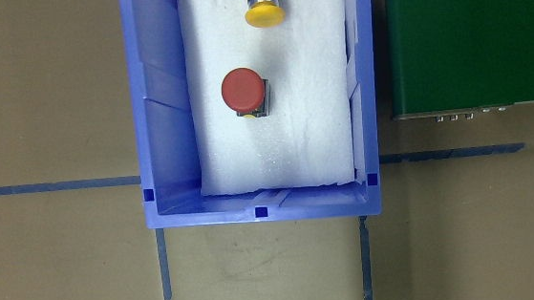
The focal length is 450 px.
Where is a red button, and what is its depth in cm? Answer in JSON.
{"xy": [242, 84], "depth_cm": 39.8}
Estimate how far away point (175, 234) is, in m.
0.536
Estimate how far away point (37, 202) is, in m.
0.539
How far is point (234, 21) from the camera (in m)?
0.468
